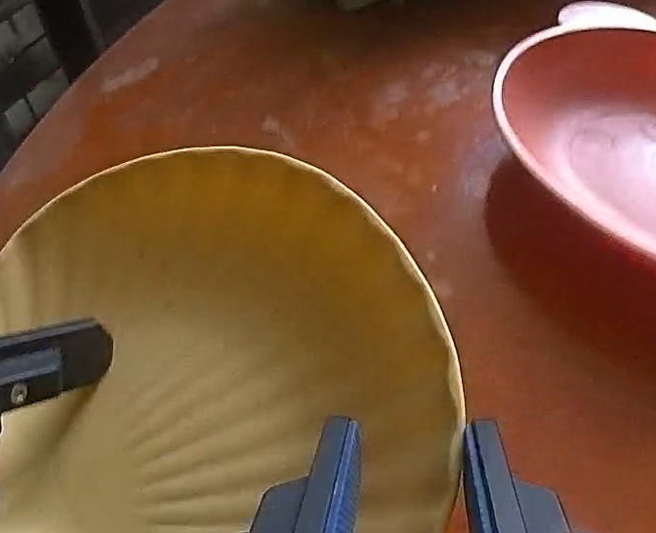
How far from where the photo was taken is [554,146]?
0.668ft

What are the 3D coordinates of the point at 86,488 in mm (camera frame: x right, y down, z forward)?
(-66, 57, 143)

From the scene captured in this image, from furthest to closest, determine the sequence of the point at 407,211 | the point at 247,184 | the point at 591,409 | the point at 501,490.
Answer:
the point at 407,211 → the point at 247,184 → the point at 591,409 → the point at 501,490

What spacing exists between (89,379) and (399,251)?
0.093m

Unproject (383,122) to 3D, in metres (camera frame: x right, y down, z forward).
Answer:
(0.021, -0.058, 0.236)

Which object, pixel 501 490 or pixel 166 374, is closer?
pixel 501 490

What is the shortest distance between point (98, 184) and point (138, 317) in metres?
0.043

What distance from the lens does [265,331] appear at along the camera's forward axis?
160 mm

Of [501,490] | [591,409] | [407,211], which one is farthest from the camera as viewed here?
[407,211]

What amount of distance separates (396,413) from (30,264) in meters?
0.118

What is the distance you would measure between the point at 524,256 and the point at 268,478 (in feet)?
0.346

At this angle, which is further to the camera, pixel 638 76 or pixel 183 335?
pixel 638 76

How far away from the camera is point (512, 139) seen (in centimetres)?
17.8

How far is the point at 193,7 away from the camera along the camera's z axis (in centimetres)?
33.2

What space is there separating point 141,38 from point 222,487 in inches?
10.61

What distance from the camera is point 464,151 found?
8.60 inches

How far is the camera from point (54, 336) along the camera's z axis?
5.69 inches

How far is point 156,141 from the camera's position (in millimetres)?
251

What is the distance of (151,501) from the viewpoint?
0.460 ft

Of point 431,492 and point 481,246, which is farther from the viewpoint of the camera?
point 481,246

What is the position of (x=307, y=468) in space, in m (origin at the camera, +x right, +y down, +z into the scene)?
(-0.006, 0.047, 0.136)

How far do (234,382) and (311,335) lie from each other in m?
0.024

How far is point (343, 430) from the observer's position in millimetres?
114
